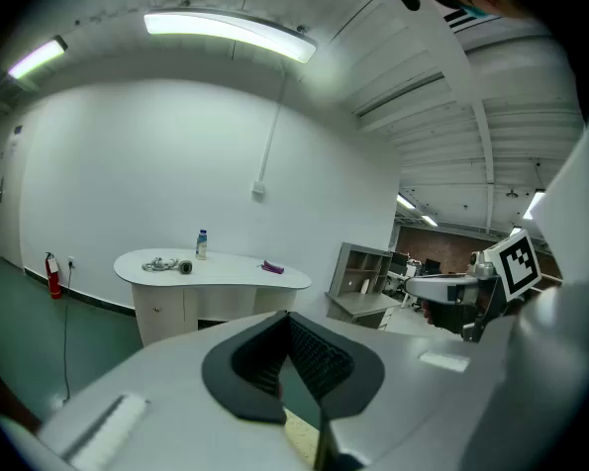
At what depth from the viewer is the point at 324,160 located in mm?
1427

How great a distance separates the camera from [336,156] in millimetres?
1482

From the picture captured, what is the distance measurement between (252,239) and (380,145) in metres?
2.101

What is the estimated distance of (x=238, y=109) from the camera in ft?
3.339

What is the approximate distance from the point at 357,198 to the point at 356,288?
1164 millimetres

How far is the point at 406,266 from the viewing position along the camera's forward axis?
3.361 meters

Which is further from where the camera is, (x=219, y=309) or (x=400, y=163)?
(x=400, y=163)

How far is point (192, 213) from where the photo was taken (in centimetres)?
100.6

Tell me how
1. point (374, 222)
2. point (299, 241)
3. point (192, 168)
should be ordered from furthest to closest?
point (374, 222) > point (299, 241) > point (192, 168)

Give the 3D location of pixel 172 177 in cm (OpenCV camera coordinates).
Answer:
(-91.9, -45.2, 90.1)

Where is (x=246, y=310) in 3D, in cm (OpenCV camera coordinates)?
(-45.0, 71.7, 129.2)

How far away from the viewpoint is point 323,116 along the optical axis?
1357 mm

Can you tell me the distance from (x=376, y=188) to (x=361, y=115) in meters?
0.963

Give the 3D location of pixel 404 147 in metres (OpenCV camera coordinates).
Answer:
(1.698, -1.352, 1.845)

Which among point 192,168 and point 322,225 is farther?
point 322,225

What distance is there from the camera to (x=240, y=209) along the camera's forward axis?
1160 millimetres

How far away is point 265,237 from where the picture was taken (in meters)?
1.282

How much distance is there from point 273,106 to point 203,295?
1.830 m

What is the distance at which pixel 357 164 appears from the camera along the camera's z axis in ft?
5.329

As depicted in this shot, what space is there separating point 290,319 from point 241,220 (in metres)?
1.176

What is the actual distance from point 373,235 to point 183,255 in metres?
2.084

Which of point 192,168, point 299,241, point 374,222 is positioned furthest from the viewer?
point 374,222

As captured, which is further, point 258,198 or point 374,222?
point 374,222
